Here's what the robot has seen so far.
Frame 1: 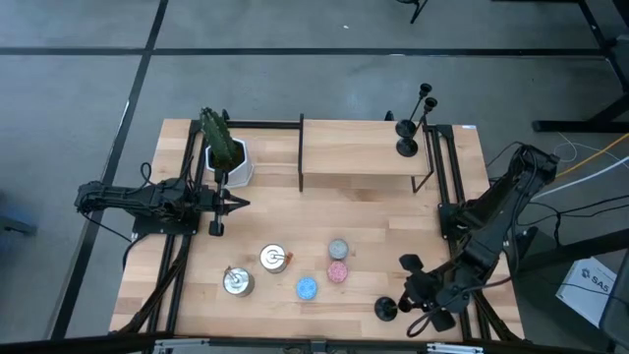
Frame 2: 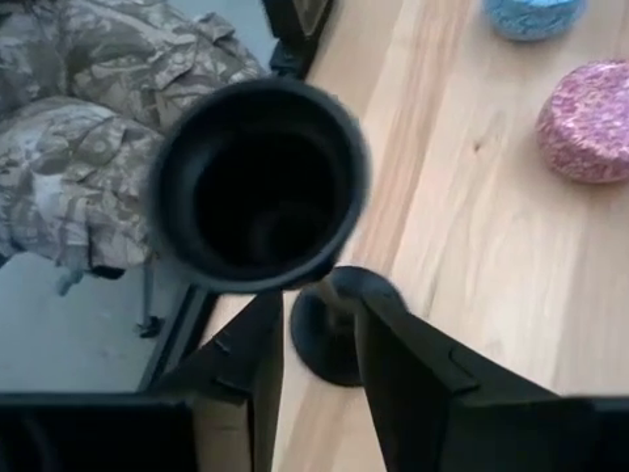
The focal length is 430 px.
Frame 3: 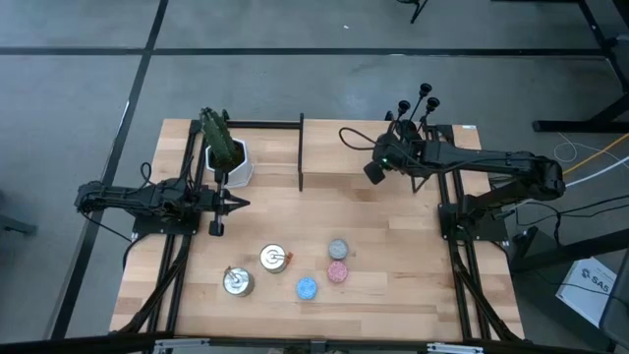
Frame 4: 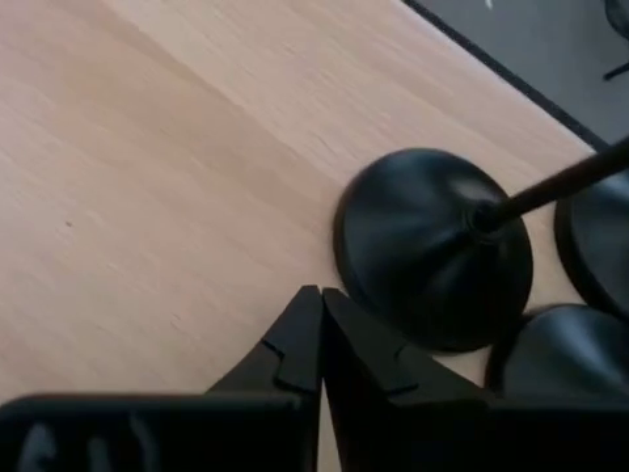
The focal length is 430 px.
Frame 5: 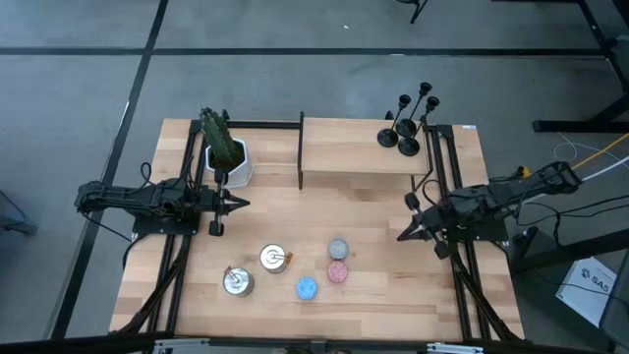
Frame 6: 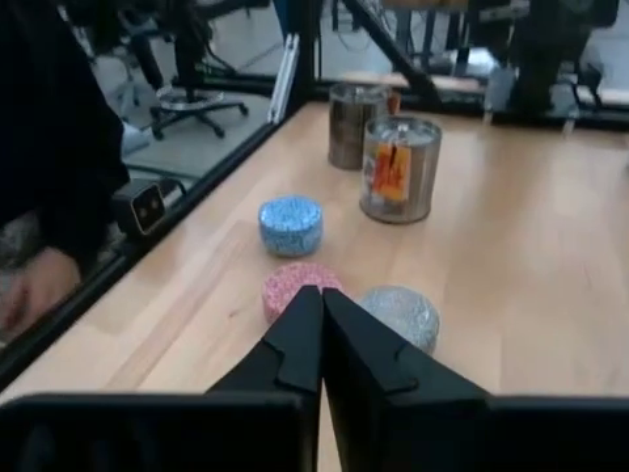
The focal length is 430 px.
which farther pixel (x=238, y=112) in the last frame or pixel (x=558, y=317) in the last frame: pixel (x=238, y=112) in the last frame
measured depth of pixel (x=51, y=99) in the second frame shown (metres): 0.501
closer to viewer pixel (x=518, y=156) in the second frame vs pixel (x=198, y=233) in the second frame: pixel (x=198, y=233) in the second frame
